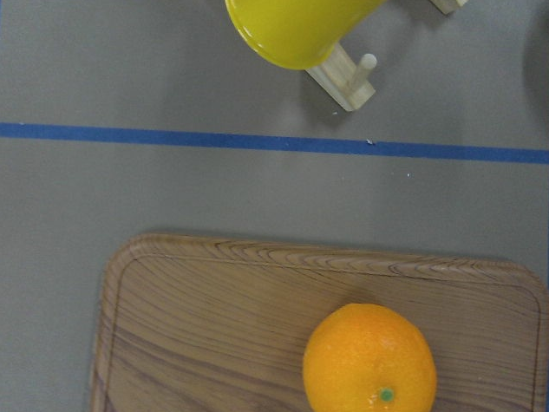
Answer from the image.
I want to know how far point (303,216) is from the camera. Use a full sentence.
The distance from the camera to point (303,216) is 0.281 metres.
what is distance of the orange @ (369,361) to the camera
Use a full sentence.
From where the picture was taken, the orange @ (369,361) is about 0.207 metres away.
Is point (365,96) more distant from the camera than 0.6 metres?
No
So how far is point (96,389) from the orange @ (369,361)? Use a full sentence.
From point (96,389) to the orange @ (369,361) it is 0.178 metres.
Say the depth of point (3,382). Use a full sentence.
From the lens, point (3,382) is about 0.270 metres away.
I'd like the distance from the camera to point (96,389). Use a full sentence.
The camera is separated from point (96,389) by 0.262 metres.
distance from camera to point (301,390)? Use a full sentence.
Seen from the camera, point (301,390) lies at a depth of 0.263 metres.
Can you tell if point (27,377) is more than 0.46 metres away from the camera?
No
